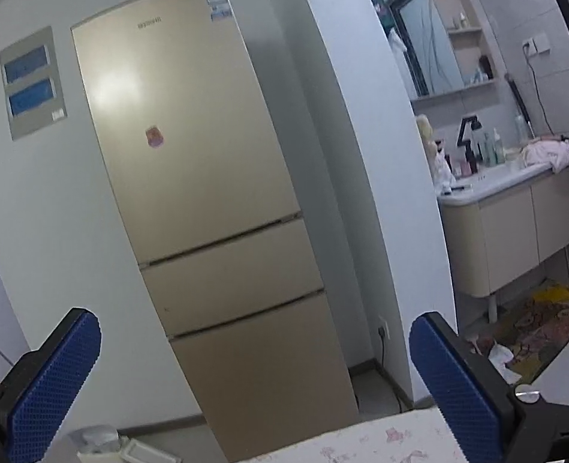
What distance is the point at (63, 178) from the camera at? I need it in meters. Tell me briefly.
Somewhere near 1.42 metres.
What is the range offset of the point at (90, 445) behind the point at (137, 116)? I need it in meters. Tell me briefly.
Just about 0.33 metres.
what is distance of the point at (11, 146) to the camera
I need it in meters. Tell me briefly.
About 1.36 metres from the camera.
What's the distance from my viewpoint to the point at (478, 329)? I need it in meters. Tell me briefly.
About 1.71 metres.
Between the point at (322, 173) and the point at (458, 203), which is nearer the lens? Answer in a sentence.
That would be the point at (458, 203).
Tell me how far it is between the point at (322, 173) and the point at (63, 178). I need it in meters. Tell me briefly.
~1.17 metres
